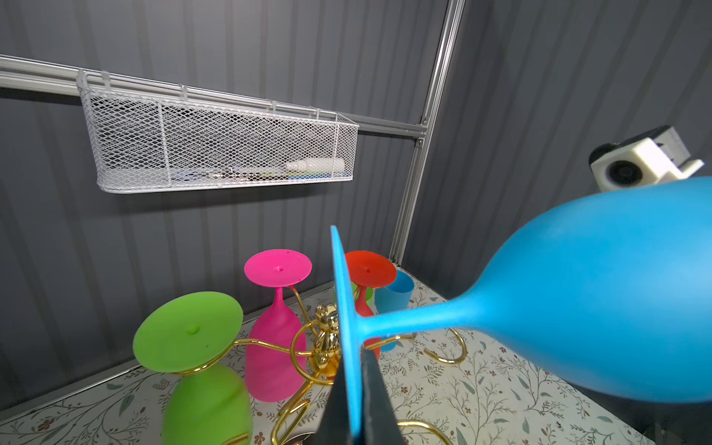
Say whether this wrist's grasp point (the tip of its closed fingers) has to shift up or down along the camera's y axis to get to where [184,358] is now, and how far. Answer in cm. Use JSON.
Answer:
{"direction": "down", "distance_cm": 4.3}

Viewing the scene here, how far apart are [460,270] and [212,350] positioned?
77.4 centimetres

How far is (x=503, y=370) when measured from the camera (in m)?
0.589

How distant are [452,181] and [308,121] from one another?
0.540m

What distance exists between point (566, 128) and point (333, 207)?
23.09 inches

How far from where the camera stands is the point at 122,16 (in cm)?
33.0

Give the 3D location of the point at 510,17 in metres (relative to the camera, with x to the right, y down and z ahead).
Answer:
(0.385, -0.479, 0.621)

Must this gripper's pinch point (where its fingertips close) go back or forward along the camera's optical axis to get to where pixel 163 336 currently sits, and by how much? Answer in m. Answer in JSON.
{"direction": "forward", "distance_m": 0.103}

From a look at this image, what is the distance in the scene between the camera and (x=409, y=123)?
789 millimetres

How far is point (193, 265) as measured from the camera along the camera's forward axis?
515 mm

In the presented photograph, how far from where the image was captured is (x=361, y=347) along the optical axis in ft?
0.308

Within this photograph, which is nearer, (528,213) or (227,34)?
(227,34)

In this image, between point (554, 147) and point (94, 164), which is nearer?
point (94, 164)

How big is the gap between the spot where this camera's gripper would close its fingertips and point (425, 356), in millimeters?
581

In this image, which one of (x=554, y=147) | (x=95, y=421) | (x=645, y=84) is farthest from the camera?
(x=554, y=147)

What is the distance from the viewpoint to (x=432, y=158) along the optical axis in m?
0.838

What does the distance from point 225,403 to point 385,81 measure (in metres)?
0.692

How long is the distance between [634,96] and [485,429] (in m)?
0.669

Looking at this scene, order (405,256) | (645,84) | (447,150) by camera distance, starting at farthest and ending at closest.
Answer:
1. (405,256)
2. (447,150)
3. (645,84)

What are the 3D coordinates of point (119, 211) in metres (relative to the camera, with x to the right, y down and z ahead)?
(-0.384, -0.018, 0.404)

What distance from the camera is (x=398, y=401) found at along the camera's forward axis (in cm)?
49.0

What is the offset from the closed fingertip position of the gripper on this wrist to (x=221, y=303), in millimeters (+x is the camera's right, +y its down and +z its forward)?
(-124, 19, 137)

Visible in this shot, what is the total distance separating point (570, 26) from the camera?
542 mm

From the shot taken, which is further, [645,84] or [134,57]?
[645,84]

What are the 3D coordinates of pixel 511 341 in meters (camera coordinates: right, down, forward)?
(0.053, 0.037, 0.084)

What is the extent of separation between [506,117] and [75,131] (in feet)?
2.802

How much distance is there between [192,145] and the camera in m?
0.328
